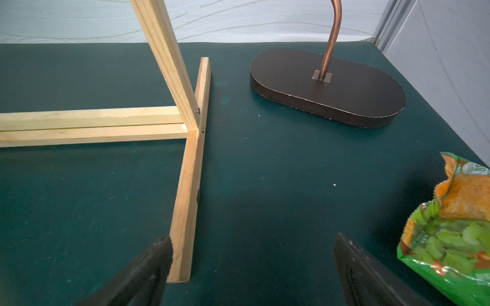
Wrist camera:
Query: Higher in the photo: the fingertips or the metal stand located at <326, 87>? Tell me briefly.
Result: The metal stand located at <326, 87> is higher in the photo.
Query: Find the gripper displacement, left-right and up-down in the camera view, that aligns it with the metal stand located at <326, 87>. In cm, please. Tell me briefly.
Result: I'd say 11.0 cm right and 5.2 cm up.
